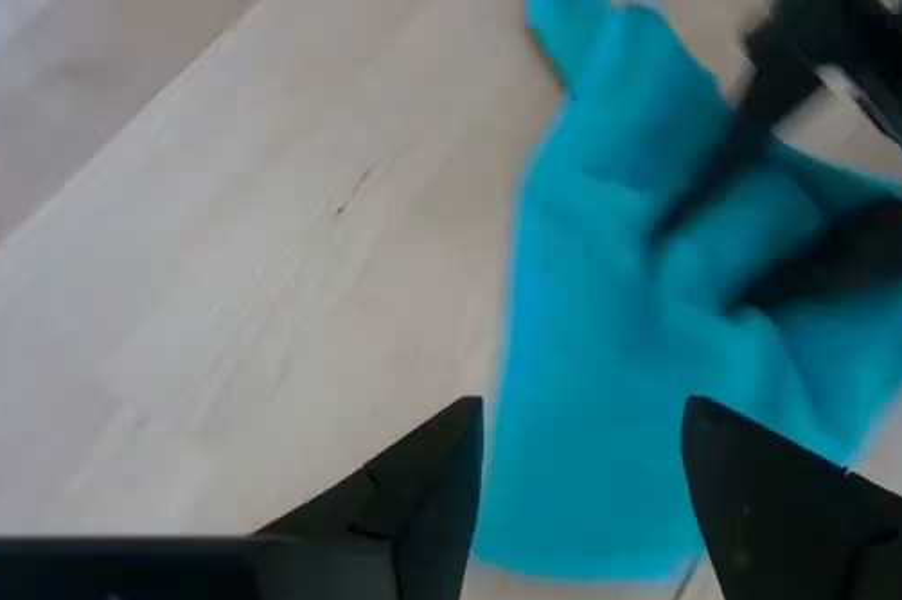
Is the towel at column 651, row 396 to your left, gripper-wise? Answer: No.
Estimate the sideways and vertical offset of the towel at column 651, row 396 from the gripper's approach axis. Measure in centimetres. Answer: Move 3.2 cm right and 3.6 cm down.
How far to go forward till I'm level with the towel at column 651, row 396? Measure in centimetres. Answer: The towel at column 651, row 396: 8.8 cm.
